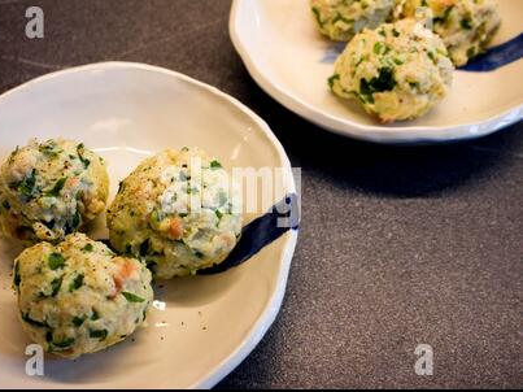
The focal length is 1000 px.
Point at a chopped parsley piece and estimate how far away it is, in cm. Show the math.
Location: (378, 85)
Edge pixels: (361, 96), (392, 73)
Apparent size = √((392 − 361)² + (96 − 73)²) = 39 px
Physical size ≈ 1.9 cm
Distance from the camera = focal length × physical size ÷ apparent size = 1000 × 1.9 ÷ 39 = 48.7 cm
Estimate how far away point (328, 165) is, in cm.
50.1
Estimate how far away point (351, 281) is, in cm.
45.4
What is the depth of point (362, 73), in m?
0.49
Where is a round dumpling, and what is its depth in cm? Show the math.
Location: (79, 295)
Edge pixels: (14, 287), (151, 301)
Apparent size = √((151 − 14)² + (301 − 287)²) = 138 px
Physical size ≈ 5.4 cm
Distance from the camera = focal length × physical size ÷ apparent size = 1000 × 5.4 ÷ 138 = 39.1 cm
